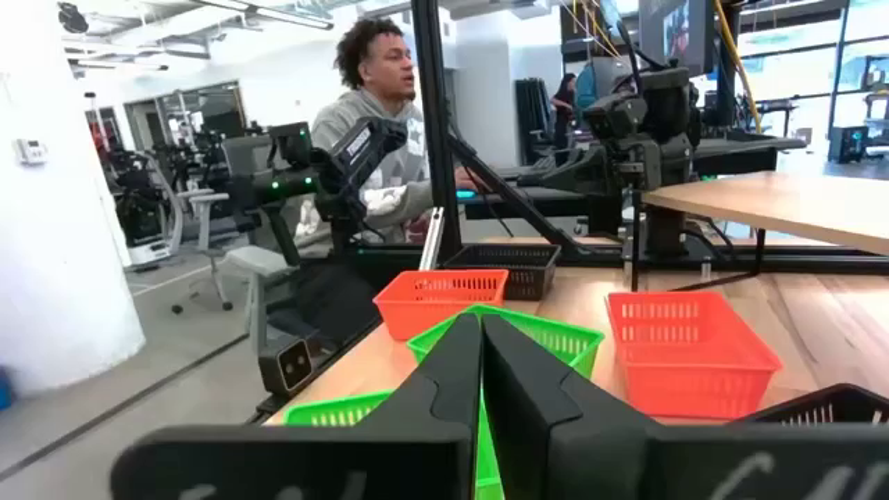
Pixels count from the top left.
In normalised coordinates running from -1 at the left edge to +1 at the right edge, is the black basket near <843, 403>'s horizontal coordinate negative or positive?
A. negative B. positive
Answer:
B
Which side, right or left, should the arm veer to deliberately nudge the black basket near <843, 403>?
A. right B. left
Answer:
A
